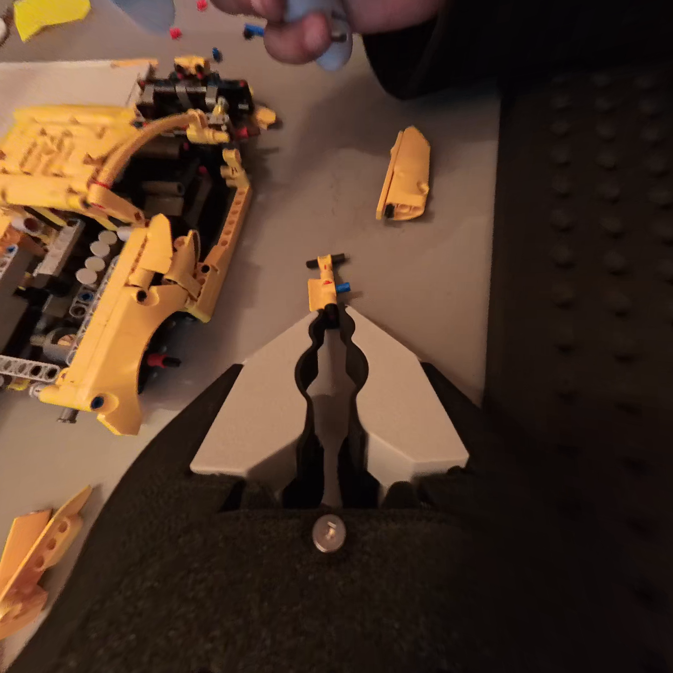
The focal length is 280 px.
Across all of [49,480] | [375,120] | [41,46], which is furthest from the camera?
[41,46]

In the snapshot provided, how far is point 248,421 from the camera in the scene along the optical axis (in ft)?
0.246

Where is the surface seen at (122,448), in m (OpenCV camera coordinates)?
(-0.115, 0.060, 0.152)

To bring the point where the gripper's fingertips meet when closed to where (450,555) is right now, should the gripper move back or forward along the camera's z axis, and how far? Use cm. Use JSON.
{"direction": "back", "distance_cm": 10.6}

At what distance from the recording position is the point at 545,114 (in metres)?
0.171

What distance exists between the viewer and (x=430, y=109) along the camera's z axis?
207 millimetres

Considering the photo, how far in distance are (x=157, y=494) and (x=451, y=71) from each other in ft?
0.823

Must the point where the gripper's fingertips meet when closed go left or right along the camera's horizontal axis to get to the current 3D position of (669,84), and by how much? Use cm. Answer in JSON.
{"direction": "right", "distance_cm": 19.7}

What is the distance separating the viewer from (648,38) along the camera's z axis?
0.164 m

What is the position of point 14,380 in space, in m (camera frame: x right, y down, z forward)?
(-0.166, 0.023, 0.145)

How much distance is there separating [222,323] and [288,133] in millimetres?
155

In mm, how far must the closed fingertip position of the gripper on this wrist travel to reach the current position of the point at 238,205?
102

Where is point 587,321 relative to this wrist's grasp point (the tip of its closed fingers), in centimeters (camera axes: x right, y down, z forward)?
(11.5, 0.8, -2.3)

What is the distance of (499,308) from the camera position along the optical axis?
146mm

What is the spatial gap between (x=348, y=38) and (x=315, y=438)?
8.46 inches

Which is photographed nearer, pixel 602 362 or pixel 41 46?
pixel 602 362

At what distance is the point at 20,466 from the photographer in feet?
0.506

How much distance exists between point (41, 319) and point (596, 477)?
0.912ft

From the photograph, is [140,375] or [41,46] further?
[41,46]

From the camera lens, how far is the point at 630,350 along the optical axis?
0.123 meters

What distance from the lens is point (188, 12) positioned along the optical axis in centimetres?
27.8

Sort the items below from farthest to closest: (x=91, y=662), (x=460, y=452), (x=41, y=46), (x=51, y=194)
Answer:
(x=41, y=46)
(x=51, y=194)
(x=460, y=452)
(x=91, y=662)

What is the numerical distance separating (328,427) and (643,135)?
0.237m

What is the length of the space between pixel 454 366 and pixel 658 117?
18.5 centimetres

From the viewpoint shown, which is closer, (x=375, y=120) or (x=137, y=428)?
(x=137, y=428)

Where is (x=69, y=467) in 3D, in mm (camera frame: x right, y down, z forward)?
(-143, 70, 151)

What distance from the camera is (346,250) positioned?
0.177 meters
